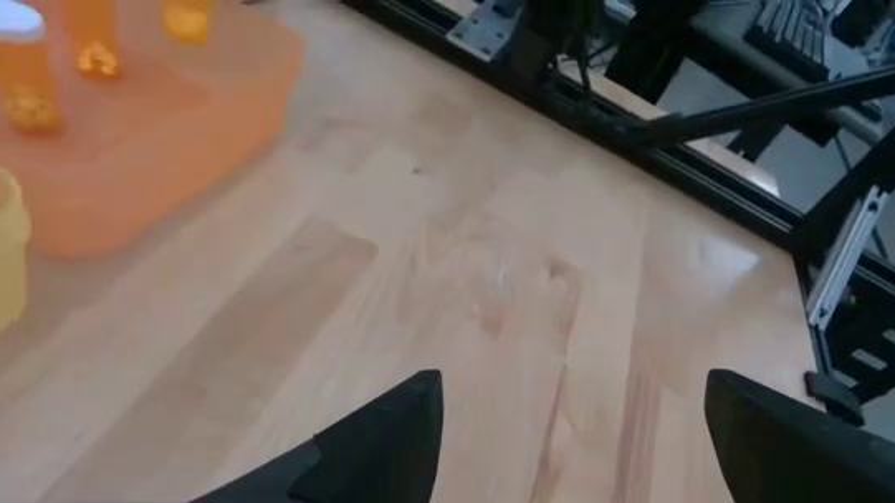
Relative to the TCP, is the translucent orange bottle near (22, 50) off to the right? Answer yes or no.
no

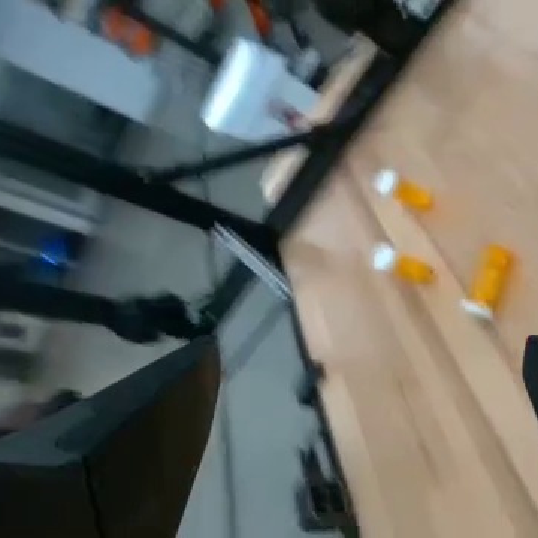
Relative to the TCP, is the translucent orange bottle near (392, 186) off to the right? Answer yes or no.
yes

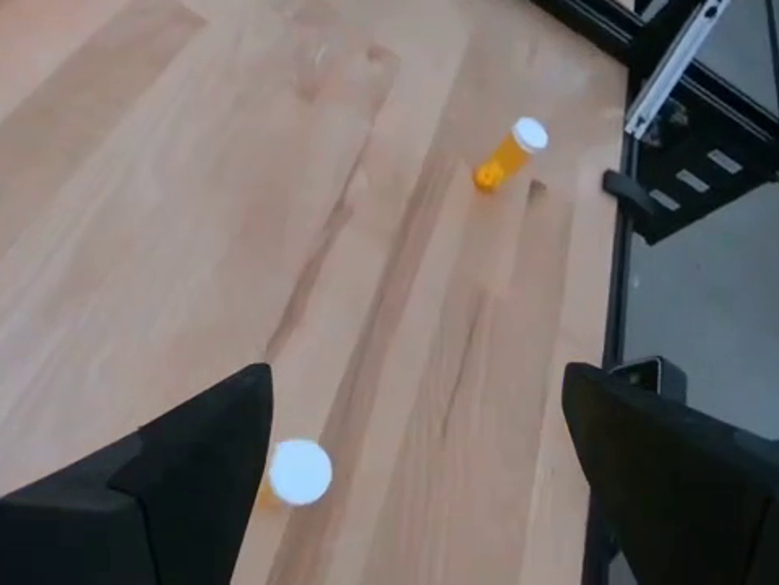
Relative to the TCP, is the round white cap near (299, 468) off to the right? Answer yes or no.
no

